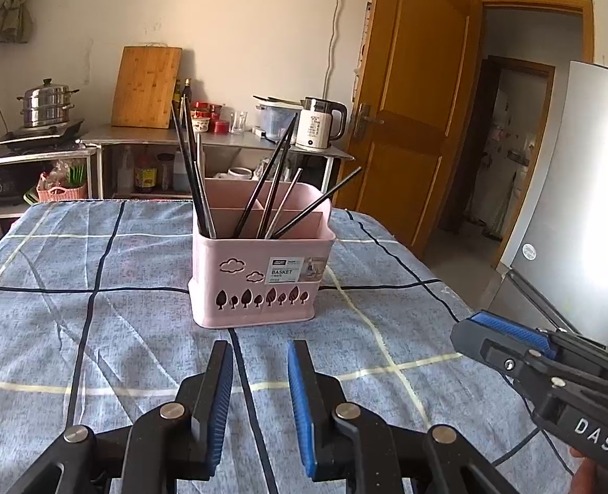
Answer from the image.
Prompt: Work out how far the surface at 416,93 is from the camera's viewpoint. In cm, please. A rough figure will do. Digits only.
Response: 150

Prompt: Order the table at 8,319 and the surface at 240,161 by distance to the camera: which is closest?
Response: table at 8,319

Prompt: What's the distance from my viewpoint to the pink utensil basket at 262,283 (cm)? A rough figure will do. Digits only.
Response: 34

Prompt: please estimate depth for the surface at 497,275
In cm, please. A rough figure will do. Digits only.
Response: 254

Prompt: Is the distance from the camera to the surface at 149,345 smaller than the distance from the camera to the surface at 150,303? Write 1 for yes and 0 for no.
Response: 1

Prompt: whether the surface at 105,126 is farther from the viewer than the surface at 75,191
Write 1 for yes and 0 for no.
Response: 1

